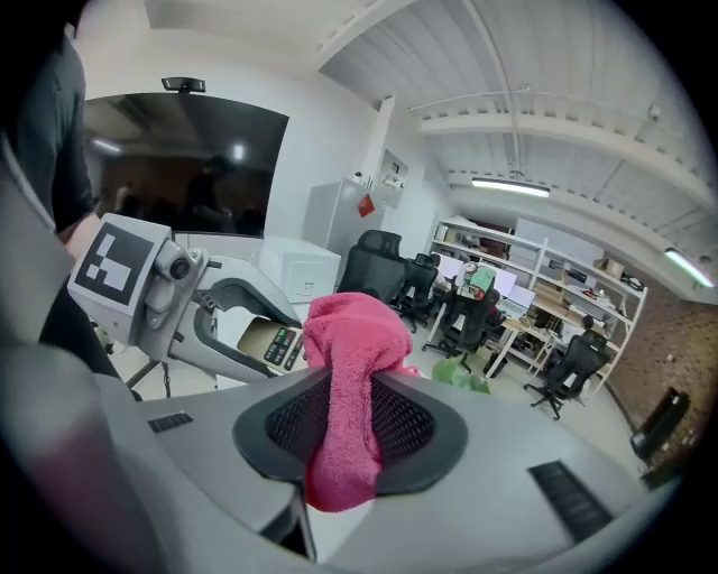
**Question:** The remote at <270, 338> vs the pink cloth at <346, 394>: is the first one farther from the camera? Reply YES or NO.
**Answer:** YES

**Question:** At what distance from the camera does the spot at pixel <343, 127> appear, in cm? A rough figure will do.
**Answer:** 138 centimetres

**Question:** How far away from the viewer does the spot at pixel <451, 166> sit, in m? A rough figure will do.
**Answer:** 2.46 metres

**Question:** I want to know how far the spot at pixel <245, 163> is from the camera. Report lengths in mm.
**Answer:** 661 millimetres

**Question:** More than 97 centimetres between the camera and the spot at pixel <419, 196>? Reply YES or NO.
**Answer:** YES

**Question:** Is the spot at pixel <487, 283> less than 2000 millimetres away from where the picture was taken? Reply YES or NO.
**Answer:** YES

